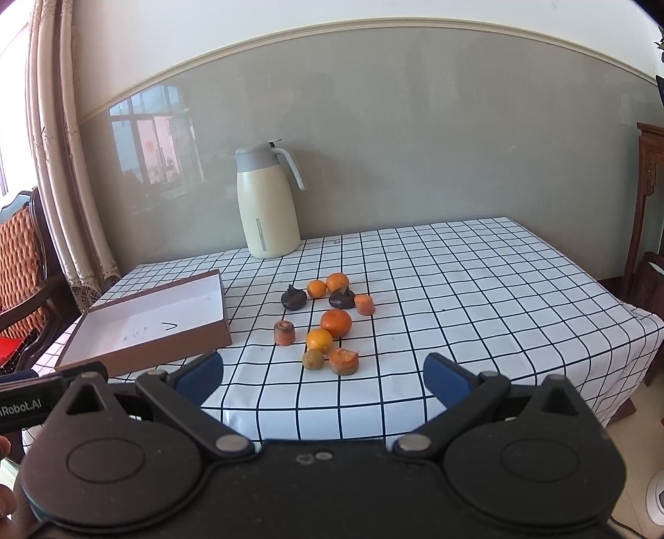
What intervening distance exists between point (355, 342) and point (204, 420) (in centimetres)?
36.4

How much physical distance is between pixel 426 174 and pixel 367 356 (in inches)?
21.87

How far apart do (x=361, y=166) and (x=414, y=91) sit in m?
0.25

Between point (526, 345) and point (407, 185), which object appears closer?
point (526, 345)

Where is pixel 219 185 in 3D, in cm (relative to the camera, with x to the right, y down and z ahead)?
(-29.0, -26.0, 78.2)

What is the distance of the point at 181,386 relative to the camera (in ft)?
0.31

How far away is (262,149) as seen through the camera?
64.1 centimetres

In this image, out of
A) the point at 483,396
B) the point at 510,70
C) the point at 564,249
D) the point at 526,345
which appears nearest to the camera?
the point at 483,396

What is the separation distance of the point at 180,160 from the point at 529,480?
92.2 centimetres

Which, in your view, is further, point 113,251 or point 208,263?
point 113,251

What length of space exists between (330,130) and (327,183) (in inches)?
5.46

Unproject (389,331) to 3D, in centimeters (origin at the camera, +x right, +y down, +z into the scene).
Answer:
(8.9, 7.1, 42.5)

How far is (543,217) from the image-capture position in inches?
29.70

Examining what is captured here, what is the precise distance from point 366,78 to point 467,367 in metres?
0.68

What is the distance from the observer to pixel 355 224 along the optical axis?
2.667 ft

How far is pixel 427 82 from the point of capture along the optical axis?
632 millimetres

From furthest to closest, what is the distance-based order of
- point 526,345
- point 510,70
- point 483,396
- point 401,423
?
point 510,70
point 526,345
point 401,423
point 483,396

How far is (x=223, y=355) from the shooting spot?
1.400 feet

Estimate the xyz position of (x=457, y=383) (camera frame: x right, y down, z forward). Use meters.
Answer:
(0.047, 0.037, 0.100)

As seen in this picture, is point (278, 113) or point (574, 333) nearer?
point (574, 333)

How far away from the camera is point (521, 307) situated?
404mm

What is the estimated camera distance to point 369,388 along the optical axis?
336 millimetres

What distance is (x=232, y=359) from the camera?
418mm
